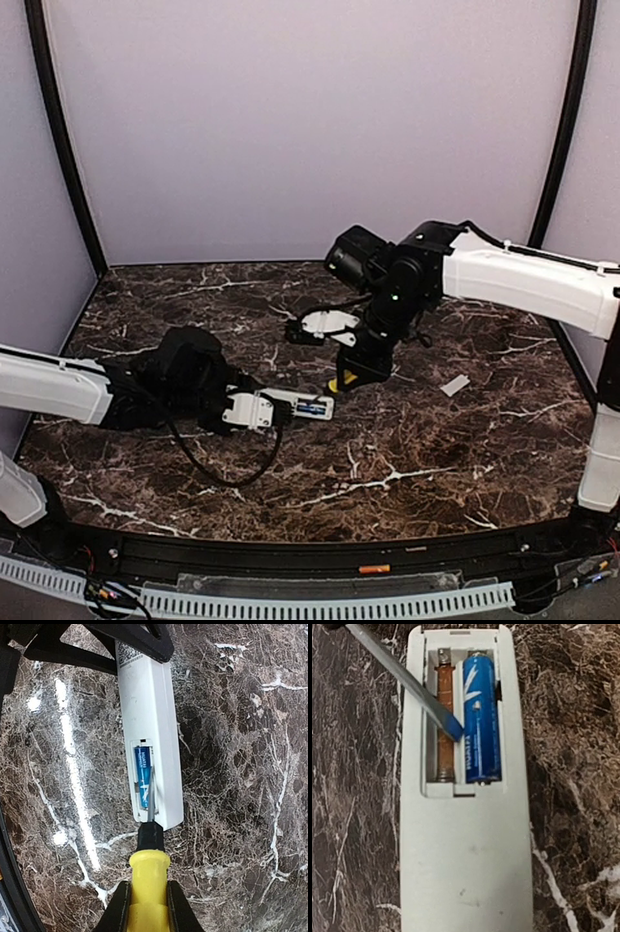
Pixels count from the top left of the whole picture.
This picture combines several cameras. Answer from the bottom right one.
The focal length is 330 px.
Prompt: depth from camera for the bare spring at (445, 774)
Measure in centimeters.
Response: 9.4 cm

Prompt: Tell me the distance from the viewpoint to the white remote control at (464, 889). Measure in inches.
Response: 3.2 in

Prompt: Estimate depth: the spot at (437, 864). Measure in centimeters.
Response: 8.2 cm

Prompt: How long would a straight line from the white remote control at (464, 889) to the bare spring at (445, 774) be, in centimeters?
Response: 3.2 cm

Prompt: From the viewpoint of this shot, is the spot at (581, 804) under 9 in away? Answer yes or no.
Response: yes

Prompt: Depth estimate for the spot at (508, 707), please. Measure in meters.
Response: 0.095 m

